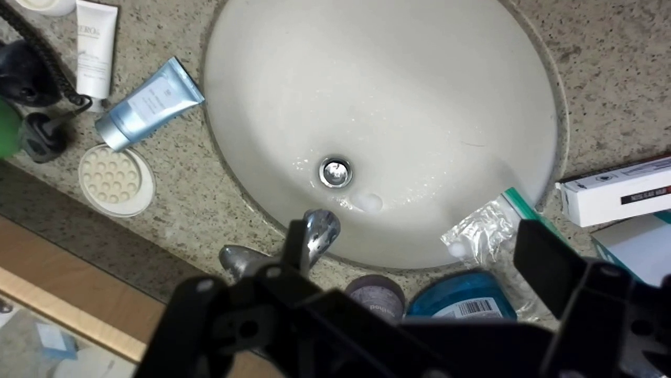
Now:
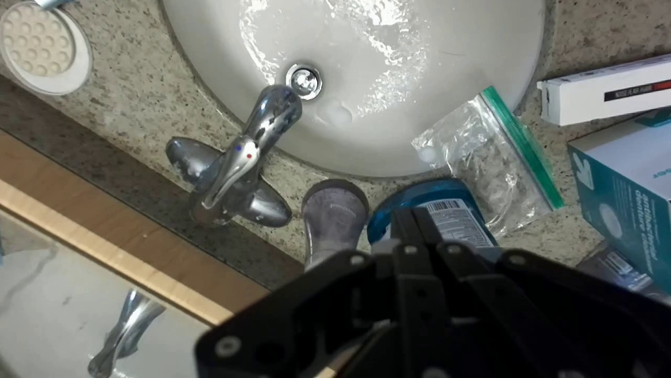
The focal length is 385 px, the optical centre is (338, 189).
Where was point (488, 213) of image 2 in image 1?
[520, 300]
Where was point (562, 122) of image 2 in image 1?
[582, 223]
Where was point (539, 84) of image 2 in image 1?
[557, 184]
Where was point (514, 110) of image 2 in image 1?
[536, 205]
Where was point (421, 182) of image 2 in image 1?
[453, 275]
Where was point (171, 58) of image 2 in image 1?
[222, 180]
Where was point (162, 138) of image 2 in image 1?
[215, 246]
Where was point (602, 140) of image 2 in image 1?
[624, 235]
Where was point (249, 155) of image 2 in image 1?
hidden
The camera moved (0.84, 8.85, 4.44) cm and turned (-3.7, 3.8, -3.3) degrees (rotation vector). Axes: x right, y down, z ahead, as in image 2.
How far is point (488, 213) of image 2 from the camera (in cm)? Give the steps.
In image 1: (520, 300)
Lens distortion: small
With the camera's turn undone = (520, 300) rotated by (3.7, -3.8, 3.3) degrees = (481, 280)
Parallax in y = 280 − 213 = 67 px
Pixels from centre = 280 − 189 = 91 px
Depth = (focal length × move down − pixels from centre × move ahead) ÷ parallax = (385 × 8.85 − 91 × 4.44) ÷ 67 = (3407.25 − 404.04) ÷ 67 = 3003.21 ÷ 67 = 44.8 cm
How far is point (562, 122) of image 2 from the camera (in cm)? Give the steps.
In image 1: (582, 223)
Lens distortion: small
With the camera's turn undone = (582, 223) rotated by (3.7, -3.8, 3.3) degrees = (545, 210)
Parallax in y = 210 − 122 = 88 px
Pixels from centre = 210 − 189 = 21 px
Depth = (focal length × move down − pixels from centre × move ahead) ÷ parallax = (385 × 8.85 − 21 × 4.44) ÷ 88 = (3407.25 − 93.24) ÷ 88 = 3314.01 ÷ 88 = 37.7 cm
